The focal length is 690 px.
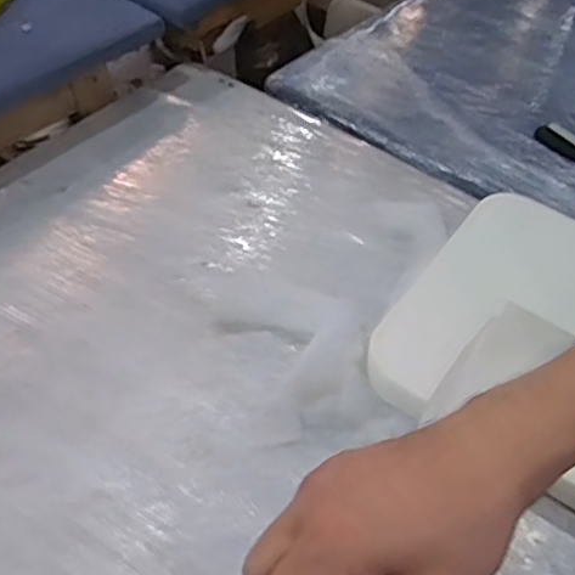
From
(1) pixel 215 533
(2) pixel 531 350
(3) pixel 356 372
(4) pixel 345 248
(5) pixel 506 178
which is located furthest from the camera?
(5) pixel 506 178

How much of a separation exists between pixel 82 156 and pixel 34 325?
0.39 metres

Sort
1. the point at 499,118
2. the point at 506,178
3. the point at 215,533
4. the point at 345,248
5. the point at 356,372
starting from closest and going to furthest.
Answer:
the point at 215,533 < the point at 356,372 < the point at 345,248 < the point at 506,178 < the point at 499,118

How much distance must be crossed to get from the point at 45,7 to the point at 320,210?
66.4 centimetres

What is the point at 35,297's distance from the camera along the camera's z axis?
1098 millimetres

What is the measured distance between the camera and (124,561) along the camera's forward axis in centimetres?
82.2

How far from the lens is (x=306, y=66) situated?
5.064 ft

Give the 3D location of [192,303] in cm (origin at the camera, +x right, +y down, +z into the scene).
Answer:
(-14.2, 2.7, 107.5)

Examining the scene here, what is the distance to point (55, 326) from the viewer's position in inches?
41.90

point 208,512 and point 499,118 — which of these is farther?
point 499,118

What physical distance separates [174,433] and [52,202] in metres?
0.52

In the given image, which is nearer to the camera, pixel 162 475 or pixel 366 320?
pixel 162 475

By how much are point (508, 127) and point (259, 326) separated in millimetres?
711

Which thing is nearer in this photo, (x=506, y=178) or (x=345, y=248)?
(x=345, y=248)

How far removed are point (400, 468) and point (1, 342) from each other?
0.88 meters

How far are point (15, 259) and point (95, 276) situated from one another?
0.423ft

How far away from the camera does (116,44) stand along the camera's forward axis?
1.38 m

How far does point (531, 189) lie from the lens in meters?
1.26

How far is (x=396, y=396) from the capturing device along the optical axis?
91.4 cm

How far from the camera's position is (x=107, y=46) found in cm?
137.6

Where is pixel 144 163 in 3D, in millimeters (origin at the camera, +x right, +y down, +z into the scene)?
(-258, -222, 1326)

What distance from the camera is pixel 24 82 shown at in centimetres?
132.1

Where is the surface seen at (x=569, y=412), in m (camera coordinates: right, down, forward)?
(0.128, 0.057, 0.295)
